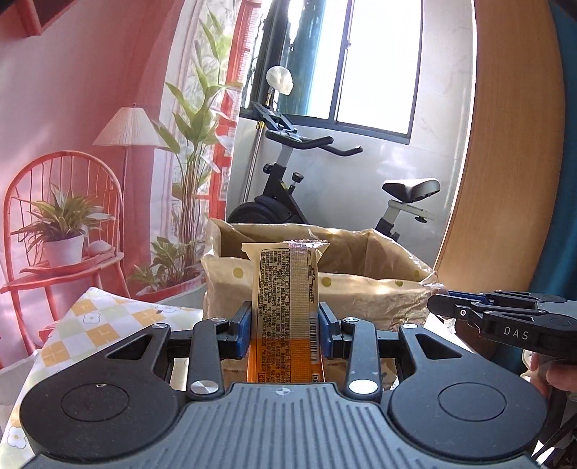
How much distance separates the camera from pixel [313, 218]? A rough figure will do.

60 inches.

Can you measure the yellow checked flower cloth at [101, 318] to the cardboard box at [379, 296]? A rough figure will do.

20 inches.

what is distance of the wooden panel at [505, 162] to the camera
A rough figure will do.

19 inches.

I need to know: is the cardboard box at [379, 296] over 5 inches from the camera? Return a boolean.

True

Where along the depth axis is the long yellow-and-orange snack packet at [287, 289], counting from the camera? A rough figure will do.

5 inches.

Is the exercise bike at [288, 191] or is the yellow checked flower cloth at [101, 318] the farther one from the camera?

The exercise bike.

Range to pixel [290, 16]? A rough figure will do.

56 inches.

